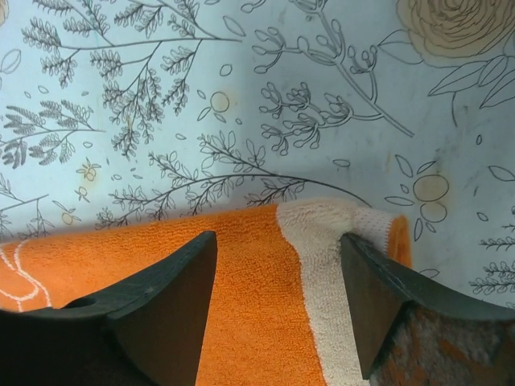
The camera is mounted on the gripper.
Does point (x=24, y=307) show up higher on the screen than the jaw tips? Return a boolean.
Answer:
False
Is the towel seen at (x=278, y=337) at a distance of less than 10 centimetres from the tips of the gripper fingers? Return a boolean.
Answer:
True
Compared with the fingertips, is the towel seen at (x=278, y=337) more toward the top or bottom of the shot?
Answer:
Bottom
